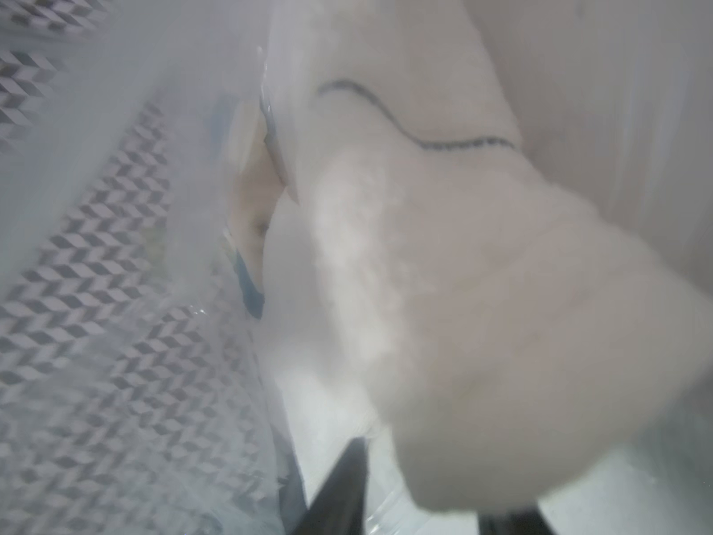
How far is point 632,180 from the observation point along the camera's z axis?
6.4 cm

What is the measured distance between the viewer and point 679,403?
62 mm

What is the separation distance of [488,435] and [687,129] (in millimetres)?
72

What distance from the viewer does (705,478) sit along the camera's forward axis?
5.9 centimetres

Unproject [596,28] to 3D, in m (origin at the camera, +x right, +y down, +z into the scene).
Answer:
(0.056, -0.052, 0.065)

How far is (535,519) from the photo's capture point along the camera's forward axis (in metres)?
0.055

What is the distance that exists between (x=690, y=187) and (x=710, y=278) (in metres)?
0.019

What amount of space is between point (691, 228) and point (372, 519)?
192 mm

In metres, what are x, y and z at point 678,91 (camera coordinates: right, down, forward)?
(0.067, -0.034, 0.055)

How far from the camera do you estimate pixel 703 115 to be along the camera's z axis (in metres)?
0.053

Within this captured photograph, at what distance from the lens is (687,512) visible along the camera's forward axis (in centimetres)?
6.1

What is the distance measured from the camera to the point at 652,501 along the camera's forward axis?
0.068m

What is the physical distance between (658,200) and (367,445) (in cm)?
15.9

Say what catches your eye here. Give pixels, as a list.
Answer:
- folded towel (486,301)

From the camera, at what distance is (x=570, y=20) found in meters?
0.069
